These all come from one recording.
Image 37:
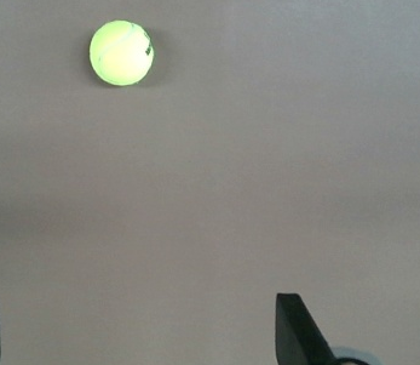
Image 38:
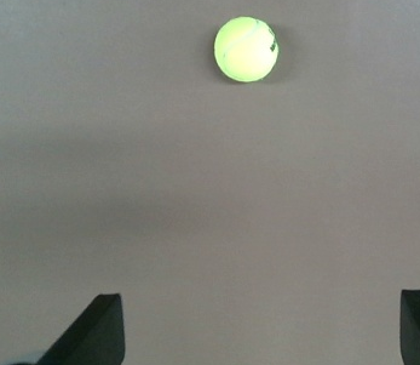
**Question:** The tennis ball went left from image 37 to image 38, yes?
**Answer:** no

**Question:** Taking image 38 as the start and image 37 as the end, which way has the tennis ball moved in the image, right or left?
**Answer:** left

